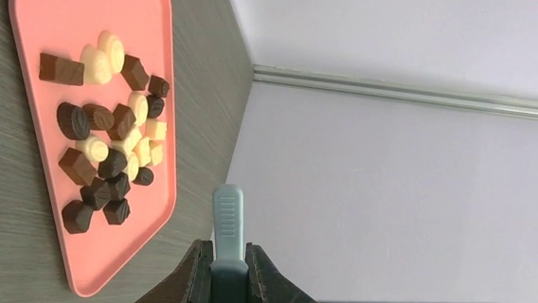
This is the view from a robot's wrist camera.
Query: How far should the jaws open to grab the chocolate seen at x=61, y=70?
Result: about 0.019 m
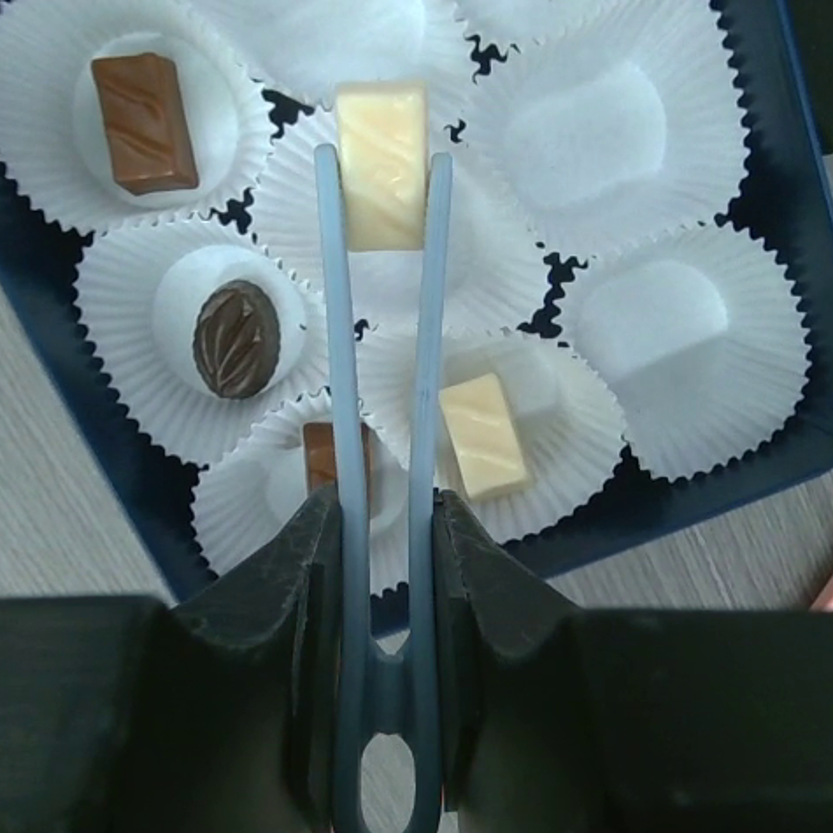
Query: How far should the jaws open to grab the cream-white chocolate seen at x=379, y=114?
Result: about 0.018 m
